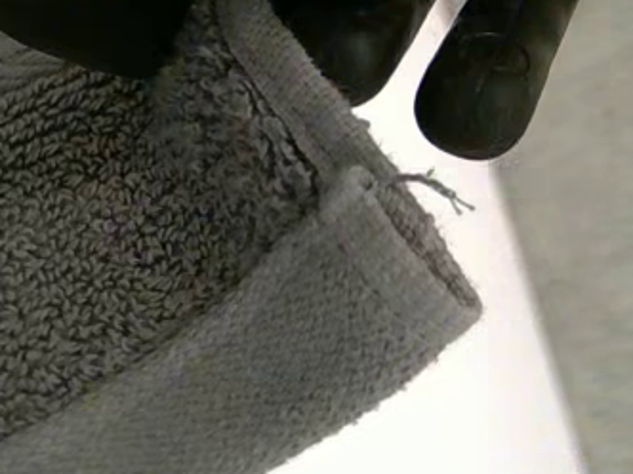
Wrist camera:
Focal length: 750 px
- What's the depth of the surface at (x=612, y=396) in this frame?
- ~56.4 centimeters
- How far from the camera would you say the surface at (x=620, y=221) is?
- ~53.9 centimeters
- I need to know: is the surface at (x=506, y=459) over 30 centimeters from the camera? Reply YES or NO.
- YES
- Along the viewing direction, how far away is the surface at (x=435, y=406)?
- ~44.0 centimeters
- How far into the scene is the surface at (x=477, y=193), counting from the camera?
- ~54.2 centimeters
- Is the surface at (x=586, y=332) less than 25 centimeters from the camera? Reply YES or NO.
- NO
